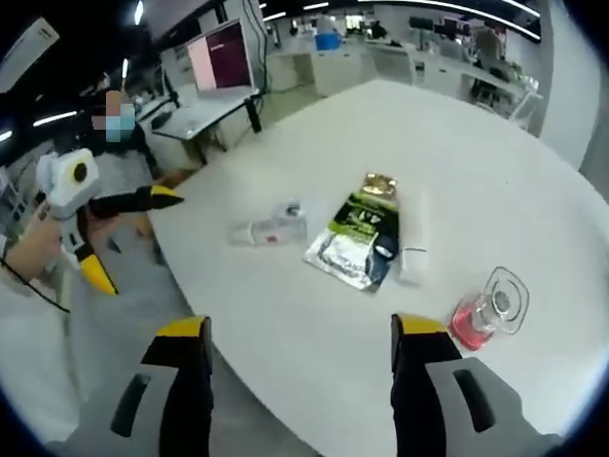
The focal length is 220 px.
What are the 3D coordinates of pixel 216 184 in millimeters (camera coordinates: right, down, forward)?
(-212, -105, 489)

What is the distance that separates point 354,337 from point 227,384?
0.176m

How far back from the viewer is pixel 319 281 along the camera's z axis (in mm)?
294

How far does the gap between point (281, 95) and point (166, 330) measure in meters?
3.824

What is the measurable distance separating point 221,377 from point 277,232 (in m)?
0.228

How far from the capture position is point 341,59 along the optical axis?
2040mm

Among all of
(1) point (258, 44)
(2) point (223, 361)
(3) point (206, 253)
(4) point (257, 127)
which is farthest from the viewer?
(4) point (257, 127)

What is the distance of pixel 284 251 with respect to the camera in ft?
1.102

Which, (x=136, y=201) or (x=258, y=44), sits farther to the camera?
(x=258, y=44)

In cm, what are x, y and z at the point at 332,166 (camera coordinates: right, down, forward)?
(6.1, -13.4, 45.5)

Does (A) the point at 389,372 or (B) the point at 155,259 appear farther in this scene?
(B) the point at 155,259

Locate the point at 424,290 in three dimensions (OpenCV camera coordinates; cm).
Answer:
(16.2, 8.5, 25.5)

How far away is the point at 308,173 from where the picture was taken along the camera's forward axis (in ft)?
1.479

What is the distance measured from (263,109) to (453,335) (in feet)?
10.792

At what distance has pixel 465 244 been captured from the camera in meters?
0.282

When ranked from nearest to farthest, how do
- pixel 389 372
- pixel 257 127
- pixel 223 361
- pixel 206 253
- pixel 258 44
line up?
1. pixel 389 372
2. pixel 223 361
3. pixel 206 253
4. pixel 258 44
5. pixel 257 127

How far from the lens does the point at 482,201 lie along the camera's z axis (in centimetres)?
32.6

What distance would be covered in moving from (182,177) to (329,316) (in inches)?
31.14

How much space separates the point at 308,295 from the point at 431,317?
0.169m

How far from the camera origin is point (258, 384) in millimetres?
214

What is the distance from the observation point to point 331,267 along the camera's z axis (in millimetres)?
302

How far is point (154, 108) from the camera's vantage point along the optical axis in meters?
1.013

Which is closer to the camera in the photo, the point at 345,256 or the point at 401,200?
the point at 345,256
